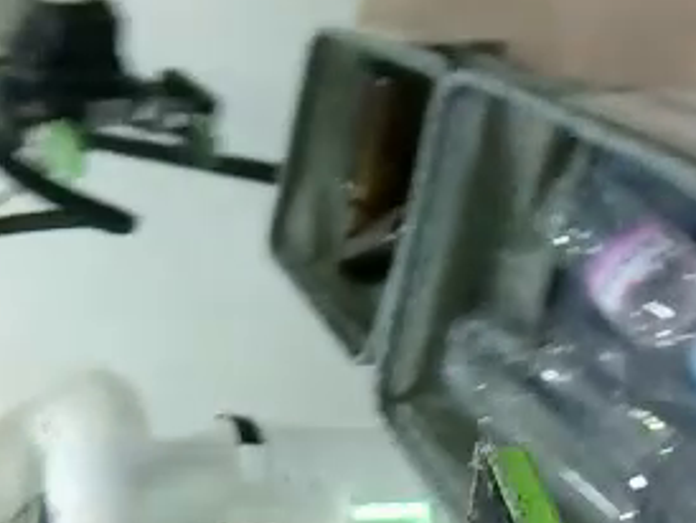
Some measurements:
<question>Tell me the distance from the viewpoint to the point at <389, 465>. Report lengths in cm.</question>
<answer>92.2 centimeters</answer>
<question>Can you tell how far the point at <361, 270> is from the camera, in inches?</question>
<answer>31.2 inches</answer>
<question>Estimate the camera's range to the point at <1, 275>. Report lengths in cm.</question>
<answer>140.3 centimeters</answer>
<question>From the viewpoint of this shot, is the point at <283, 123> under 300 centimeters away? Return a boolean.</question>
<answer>true</answer>
